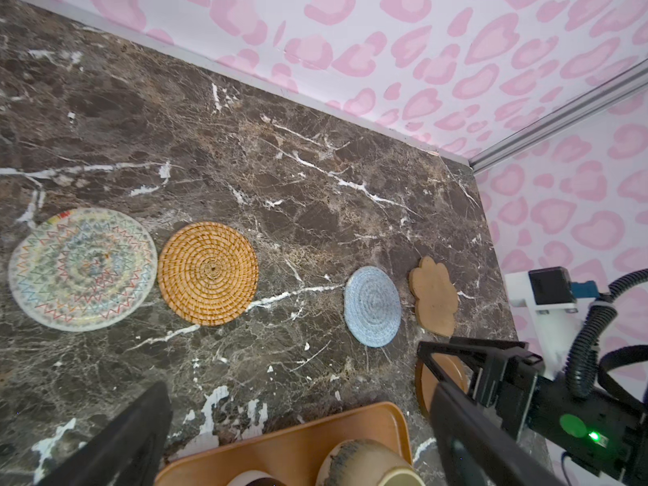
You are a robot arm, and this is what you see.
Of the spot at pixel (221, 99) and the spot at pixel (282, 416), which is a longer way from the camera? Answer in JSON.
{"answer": "spot at pixel (221, 99)"}
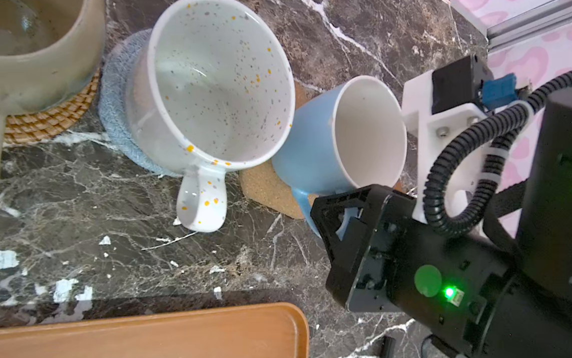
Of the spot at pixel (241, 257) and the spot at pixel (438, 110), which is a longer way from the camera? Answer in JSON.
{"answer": "spot at pixel (241, 257)"}
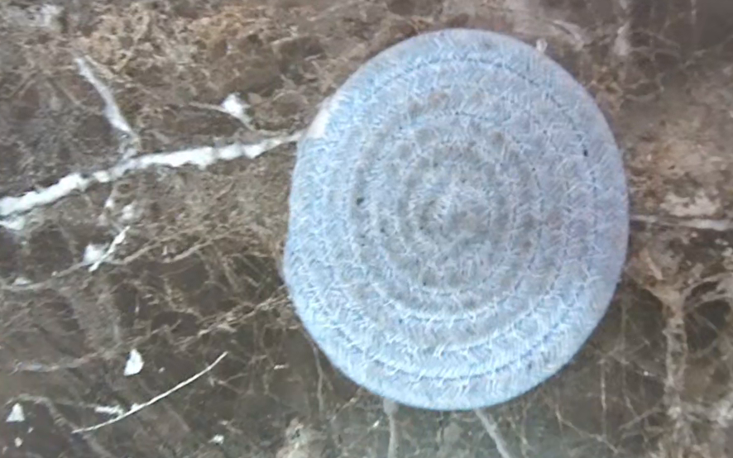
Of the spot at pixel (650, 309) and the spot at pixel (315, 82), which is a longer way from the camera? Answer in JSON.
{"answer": "spot at pixel (315, 82)"}
